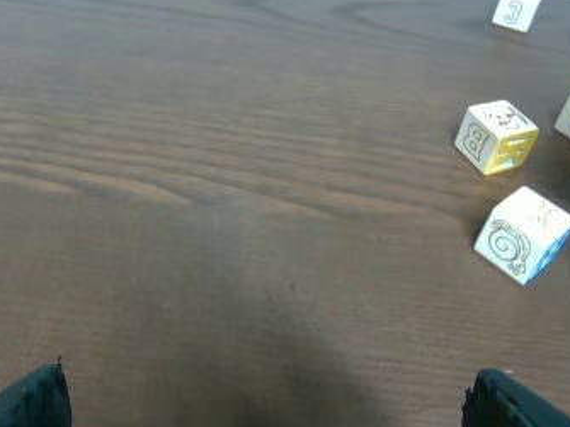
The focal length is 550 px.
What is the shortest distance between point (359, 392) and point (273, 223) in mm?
97

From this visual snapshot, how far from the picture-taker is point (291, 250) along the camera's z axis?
0.273m

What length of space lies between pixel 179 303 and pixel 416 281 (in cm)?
11.2

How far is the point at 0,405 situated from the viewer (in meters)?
0.076

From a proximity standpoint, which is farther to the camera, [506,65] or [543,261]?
[506,65]

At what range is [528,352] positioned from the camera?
0.245 meters

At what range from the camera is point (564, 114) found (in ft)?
1.189

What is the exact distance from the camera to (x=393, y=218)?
29.6 cm

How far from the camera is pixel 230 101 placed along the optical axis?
14.05 inches

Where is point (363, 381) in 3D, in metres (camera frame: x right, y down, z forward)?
(0.032, 0.068, 0.227)

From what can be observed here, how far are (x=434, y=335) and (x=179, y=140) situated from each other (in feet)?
0.584

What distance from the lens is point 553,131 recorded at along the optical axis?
0.369m

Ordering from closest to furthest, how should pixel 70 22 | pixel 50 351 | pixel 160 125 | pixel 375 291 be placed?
pixel 50 351 → pixel 375 291 → pixel 160 125 → pixel 70 22

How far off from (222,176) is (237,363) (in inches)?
4.50

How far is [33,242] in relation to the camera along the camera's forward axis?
0.259 meters

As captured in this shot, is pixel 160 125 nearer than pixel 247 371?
No

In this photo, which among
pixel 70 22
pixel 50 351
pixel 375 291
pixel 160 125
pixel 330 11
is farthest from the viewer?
pixel 330 11

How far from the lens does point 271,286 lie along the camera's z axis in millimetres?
256

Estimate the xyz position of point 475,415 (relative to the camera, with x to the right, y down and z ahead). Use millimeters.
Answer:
(33, 35, 98)

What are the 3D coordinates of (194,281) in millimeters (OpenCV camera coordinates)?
(-41, 31, 253)

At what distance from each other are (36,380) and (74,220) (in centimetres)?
19.7

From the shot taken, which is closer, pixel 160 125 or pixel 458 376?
pixel 458 376

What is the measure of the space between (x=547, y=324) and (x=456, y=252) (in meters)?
0.052
